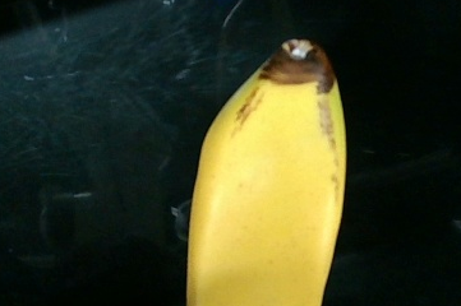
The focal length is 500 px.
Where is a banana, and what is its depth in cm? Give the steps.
Location: (270, 186)
Endpoints: (189, 238), (332, 260)
Apparent span = sqrt((332 - 189)^2 + (260 - 238)^2) = 145 px
Real span ≈ 3.5 cm
Depth = focal length * real span / apparent span = 500 * 3.5 / 145 = 12.1 cm
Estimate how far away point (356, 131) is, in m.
0.216
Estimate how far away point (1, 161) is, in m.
0.205
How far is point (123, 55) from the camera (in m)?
0.192
